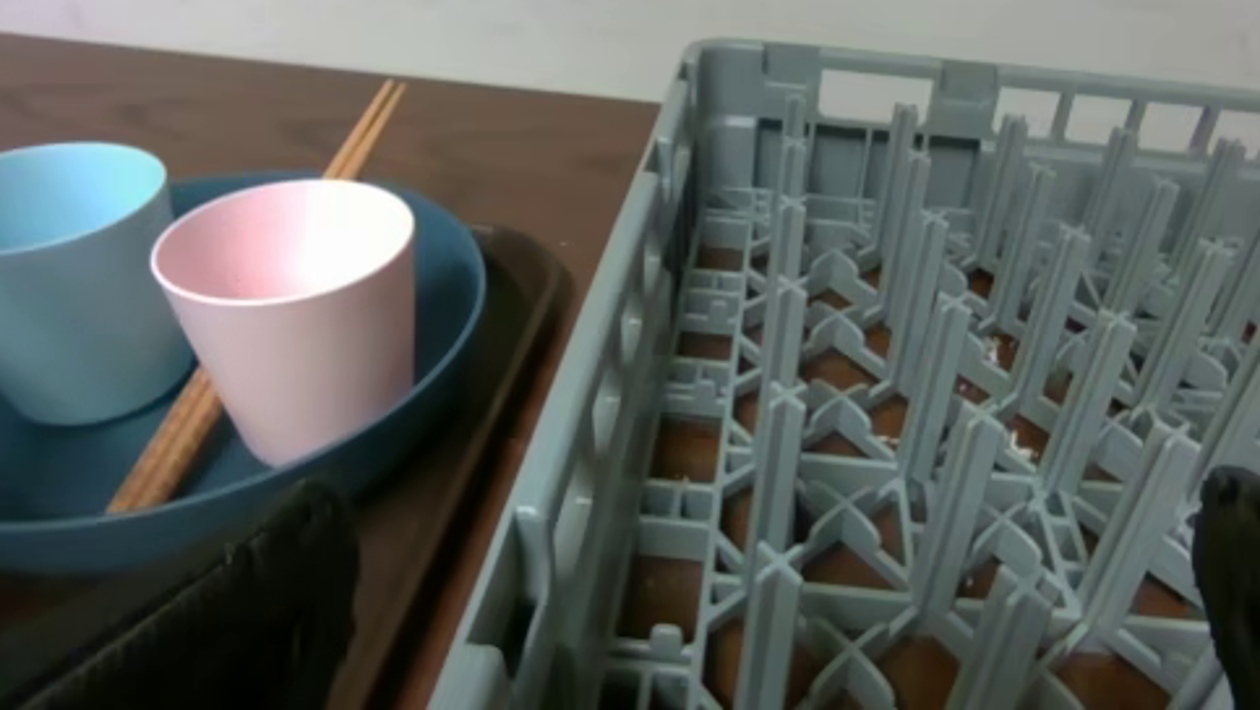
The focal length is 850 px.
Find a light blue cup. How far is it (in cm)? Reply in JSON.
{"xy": [48, 212], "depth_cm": 31.0}
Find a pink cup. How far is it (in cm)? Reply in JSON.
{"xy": [285, 267], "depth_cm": 30.6}
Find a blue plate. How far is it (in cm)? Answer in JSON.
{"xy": [24, 476], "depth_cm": 28.5}
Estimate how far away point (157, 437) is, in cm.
28.5
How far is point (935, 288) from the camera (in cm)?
33.3
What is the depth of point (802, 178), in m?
0.461
